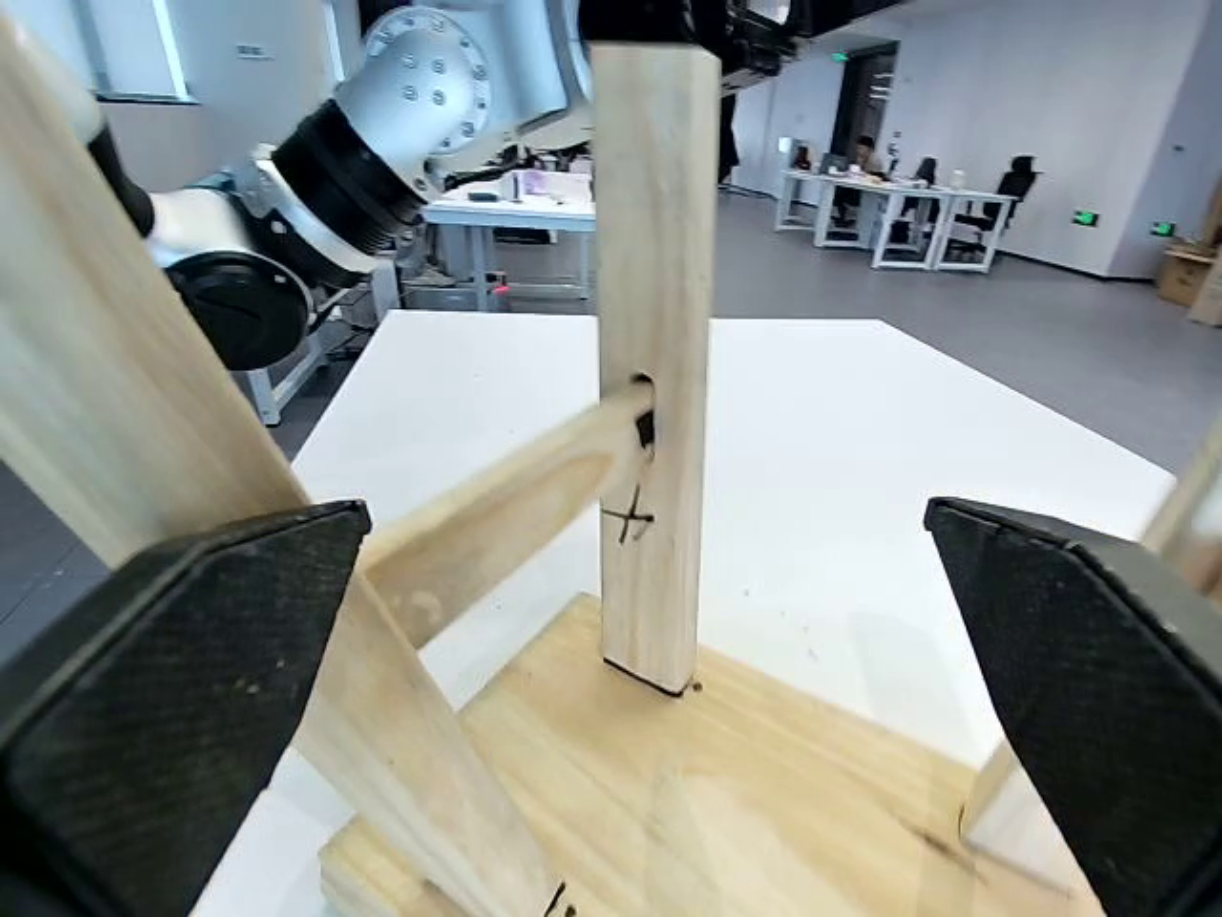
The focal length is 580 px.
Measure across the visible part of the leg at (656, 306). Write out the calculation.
True size: about 22.4 cm
Edge pixels: (656, 46), (656, 686)
Apparent size = 686 - 46 = 640 px
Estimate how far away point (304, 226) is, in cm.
26.4
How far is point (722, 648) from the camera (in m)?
0.285
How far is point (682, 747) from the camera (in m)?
0.226
